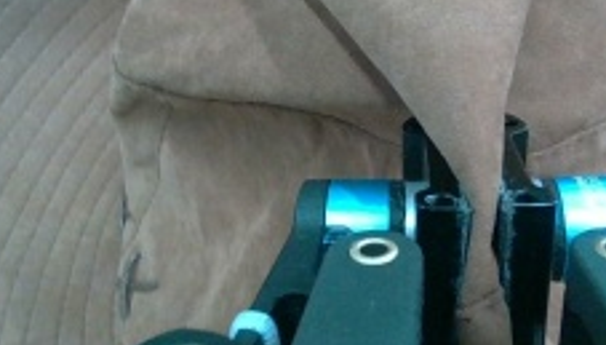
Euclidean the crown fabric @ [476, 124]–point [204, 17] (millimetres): 102
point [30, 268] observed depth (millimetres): 213
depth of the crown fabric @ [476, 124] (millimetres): 91
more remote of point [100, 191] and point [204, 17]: point [100, 191]
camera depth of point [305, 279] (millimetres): 79
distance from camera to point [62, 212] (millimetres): 224
